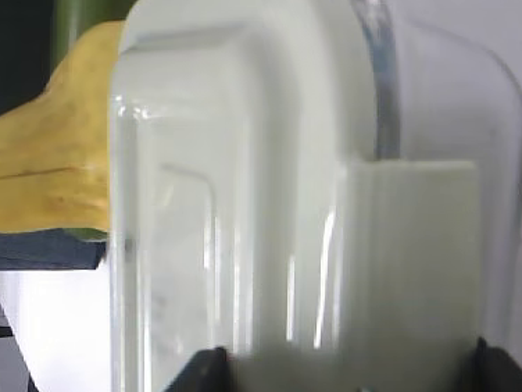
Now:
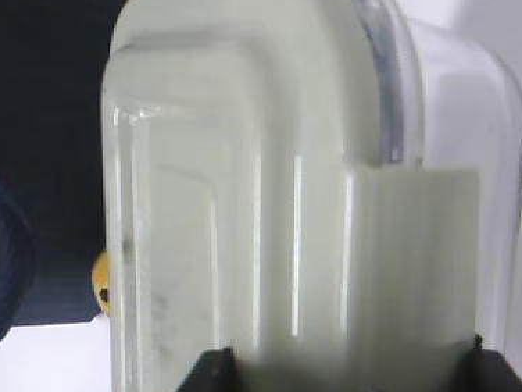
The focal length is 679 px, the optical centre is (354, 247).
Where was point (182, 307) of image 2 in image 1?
moved
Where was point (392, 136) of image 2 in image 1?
moved
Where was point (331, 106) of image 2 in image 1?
moved
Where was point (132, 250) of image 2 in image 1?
moved
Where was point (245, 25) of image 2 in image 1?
moved
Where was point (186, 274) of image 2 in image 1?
moved
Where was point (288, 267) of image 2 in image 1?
moved
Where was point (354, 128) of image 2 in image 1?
moved
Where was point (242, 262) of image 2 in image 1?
moved
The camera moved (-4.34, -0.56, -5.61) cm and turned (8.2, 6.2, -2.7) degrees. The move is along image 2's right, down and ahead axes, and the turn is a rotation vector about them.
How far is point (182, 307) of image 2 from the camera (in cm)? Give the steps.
In image 1: it moved, so can't triangulate
Depth: about 13.2 cm
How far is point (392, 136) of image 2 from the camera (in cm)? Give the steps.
In image 1: it moved, so can't triangulate
Depth: about 9.2 cm
